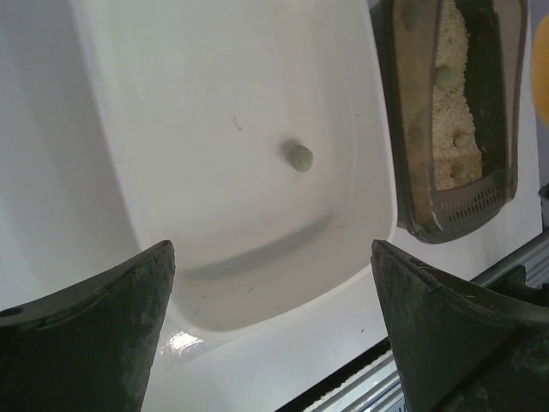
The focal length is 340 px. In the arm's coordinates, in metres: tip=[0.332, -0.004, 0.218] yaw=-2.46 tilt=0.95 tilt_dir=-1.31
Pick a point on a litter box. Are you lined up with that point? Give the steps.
Litter box: at (439, 216)
Spot straight below the gripper: (170, 219)
Error right in the image ≈ 0.320 m
Error up in the image ≈ -0.006 m
Image right, in the arm's axes = (cos(yaw), sin(yaw)) = (cos(-2.46), sin(-2.46)) = (-0.777, -0.630)
Image up, in the arm's axes = (-sin(yaw), cos(yaw)) = (0.630, -0.777)
Move = error right × image right + error up × image up = 0.320 × (-0.777, -0.630) + (-0.006) × (0.630, -0.777) = (-0.252, -0.197) m
Target = tip + move = (0.332, -0.004) + (-0.252, -0.197) = (0.080, -0.201) m
Length of the move = √((-0.252)² + (-0.197)²) = 0.320 m
Lined up (within 0.02 m)? 0.320 ≥ 0.02, so no
